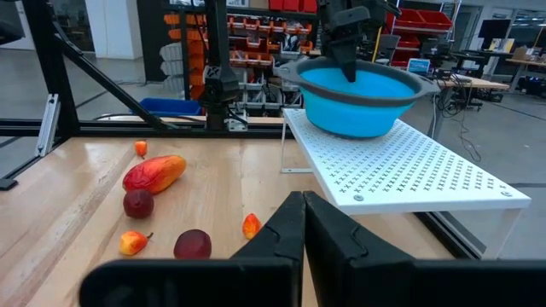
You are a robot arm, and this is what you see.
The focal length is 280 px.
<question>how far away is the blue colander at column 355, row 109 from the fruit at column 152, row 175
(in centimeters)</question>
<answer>Roughly 34.7cm.</answer>
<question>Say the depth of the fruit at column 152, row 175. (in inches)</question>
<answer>18.5in.</answer>
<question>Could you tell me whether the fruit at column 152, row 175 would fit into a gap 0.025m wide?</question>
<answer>no</answer>
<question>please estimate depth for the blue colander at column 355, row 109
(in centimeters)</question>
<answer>Maybe 37.8cm.</answer>
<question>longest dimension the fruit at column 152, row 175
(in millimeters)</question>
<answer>Around 117mm, longest side.</answer>
